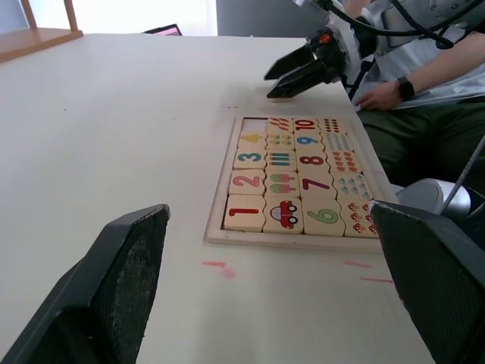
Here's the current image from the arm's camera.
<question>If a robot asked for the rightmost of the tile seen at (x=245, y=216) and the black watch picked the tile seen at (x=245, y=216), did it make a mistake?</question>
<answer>yes</answer>
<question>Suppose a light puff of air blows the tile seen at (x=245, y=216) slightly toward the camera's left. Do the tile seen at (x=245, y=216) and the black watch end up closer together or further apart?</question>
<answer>further apart</answer>
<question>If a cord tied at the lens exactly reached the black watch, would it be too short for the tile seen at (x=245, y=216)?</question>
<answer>no</answer>
